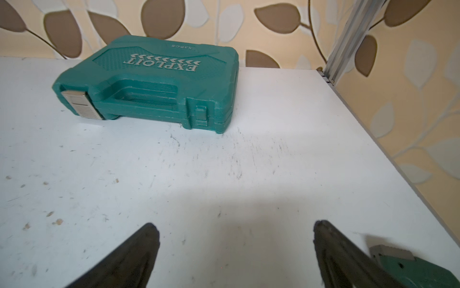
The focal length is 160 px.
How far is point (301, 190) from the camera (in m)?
0.202
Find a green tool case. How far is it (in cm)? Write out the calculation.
Pixel: (149, 78)
Edge pixels: (64, 71), (235, 91)
Size in the image = sqrt((235 - 64)^2 + (91 - 71)^2) = 172 px
Real size: about 24.6 cm
Distance = focal length * real size / size in the image = 160 * 24.6 / 172 = 22.9 cm
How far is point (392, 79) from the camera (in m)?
0.322
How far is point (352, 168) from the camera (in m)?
0.231
